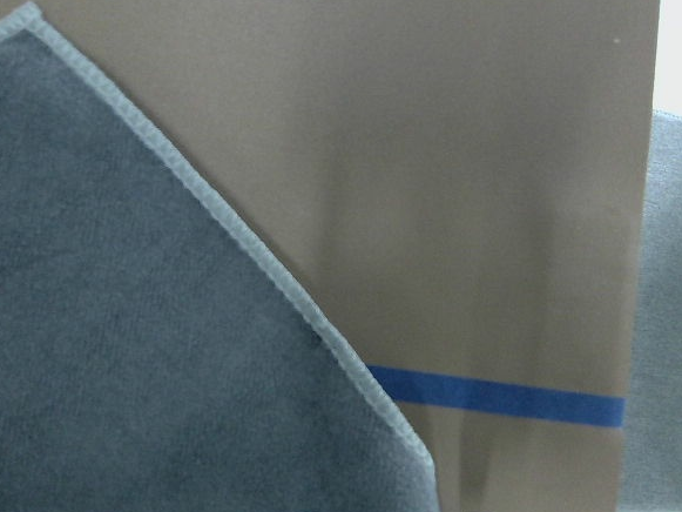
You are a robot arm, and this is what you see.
What depth would a depth sensor at the camera report for the spot at (559, 444)?

Approximately 18.0 cm.

What depth would a depth sensor at the camera report for the spot at (329, 118)?

Approximately 18.0 cm.

What depth would a depth sensor at the camera report for the spot at (343, 6)?

Approximately 18.3 cm.

